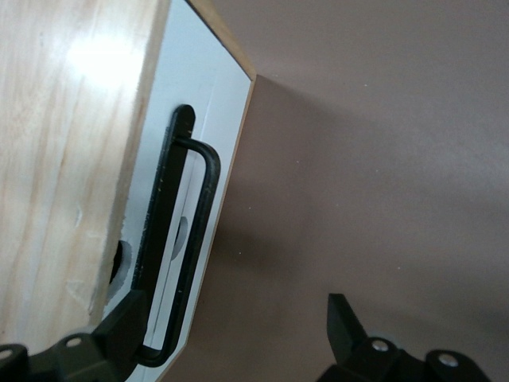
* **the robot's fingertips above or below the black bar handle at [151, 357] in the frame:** above
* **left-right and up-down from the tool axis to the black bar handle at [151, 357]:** left 60 millimeters; down 51 millimeters
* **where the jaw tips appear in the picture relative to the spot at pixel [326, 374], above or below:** above
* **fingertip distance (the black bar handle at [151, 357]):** 87 millimeters
